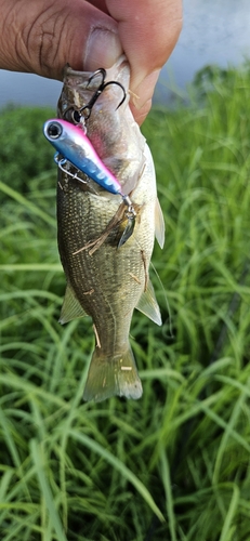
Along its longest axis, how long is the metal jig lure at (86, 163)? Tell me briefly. It measures roughly 1.6 inches.
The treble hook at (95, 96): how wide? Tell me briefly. Best guess: 0.5 inches.
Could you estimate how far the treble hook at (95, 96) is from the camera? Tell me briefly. Roughly 10.5 inches from the viewpoint.
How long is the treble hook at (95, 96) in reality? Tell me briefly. Around 0.7 inches long.
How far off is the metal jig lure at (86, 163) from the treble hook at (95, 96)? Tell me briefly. Estimated: 1.3 inches.
